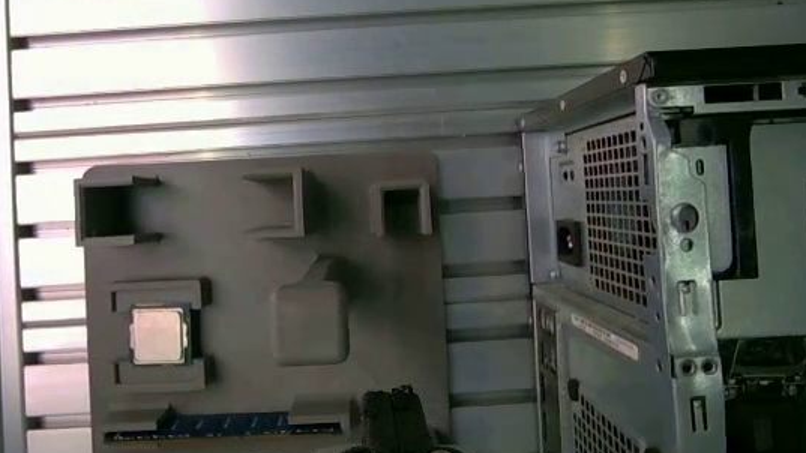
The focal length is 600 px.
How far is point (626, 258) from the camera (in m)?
0.26
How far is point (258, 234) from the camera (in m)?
0.34
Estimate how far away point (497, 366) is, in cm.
36.6
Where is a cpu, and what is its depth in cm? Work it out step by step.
Position in the image: (158, 335)
Edges: (129, 336), (188, 336)
Apparent size = 188 - 129 = 59 px
True size: about 3.5 cm
Depth = focal length * true size / apparent size = 600 * 3.5 / 59 = 35.6 cm
